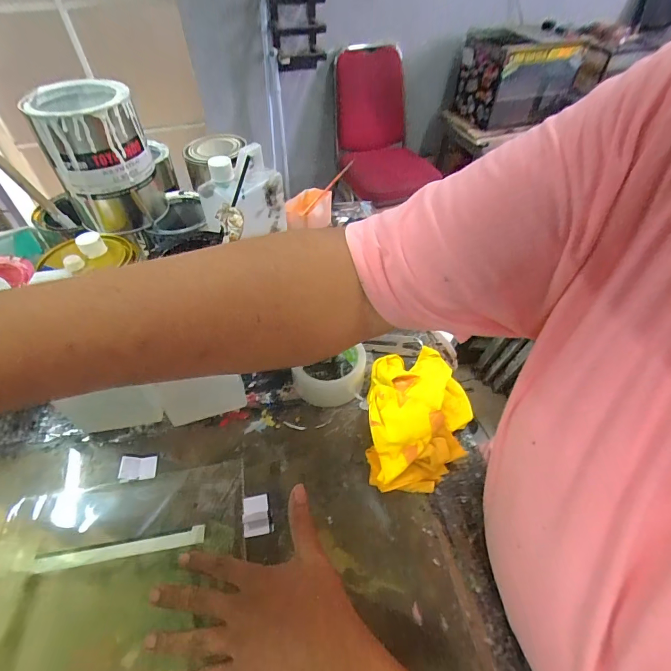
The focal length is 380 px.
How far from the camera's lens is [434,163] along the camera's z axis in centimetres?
178.7

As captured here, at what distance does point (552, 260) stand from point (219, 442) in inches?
15.74

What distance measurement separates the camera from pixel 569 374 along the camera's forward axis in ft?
0.79

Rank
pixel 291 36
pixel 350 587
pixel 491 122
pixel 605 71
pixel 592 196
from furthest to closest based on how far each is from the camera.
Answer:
pixel 491 122 → pixel 605 71 → pixel 291 36 → pixel 350 587 → pixel 592 196

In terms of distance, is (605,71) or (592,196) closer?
(592,196)

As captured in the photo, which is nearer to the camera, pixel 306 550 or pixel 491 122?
pixel 306 550

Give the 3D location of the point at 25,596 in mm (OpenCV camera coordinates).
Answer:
(-295, 248, 356)

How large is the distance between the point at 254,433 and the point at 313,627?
21.4 centimetres

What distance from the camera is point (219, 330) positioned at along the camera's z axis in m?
0.18

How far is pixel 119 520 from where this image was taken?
0.40 m

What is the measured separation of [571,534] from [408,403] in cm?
22.7

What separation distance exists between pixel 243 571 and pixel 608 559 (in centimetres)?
29.0

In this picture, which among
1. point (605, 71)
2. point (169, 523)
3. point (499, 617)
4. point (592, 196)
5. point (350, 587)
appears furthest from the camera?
point (605, 71)

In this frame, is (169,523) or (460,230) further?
(169,523)

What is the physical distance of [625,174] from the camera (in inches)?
7.54

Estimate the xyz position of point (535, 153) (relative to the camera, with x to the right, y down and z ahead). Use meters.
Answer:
(0.114, -0.103, 0.216)

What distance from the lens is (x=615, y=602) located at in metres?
0.21

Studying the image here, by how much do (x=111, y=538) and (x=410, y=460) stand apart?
12.71 inches

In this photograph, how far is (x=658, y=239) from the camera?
19.3 cm

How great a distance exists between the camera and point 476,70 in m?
1.88

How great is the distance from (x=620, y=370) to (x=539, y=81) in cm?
249.4

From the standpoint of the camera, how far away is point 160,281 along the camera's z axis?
168mm

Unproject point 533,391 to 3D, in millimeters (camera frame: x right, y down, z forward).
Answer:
(139, 39, 268)
